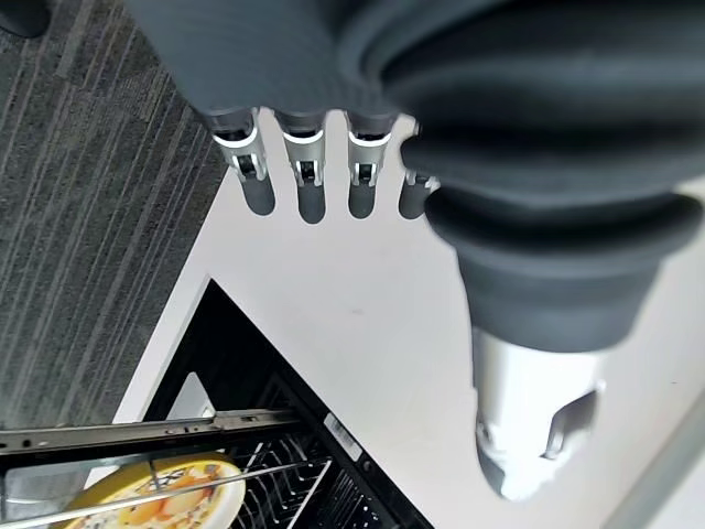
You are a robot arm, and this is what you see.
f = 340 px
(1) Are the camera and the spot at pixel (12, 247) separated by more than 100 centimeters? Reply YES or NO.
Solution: NO
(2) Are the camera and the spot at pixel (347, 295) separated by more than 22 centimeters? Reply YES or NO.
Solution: YES
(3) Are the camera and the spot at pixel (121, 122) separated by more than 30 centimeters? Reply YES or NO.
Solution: YES
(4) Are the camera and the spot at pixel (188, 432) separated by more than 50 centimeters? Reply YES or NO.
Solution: NO
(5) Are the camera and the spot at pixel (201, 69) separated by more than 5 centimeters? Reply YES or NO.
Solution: YES
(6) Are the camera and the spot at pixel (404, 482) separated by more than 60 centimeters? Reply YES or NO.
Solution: NO
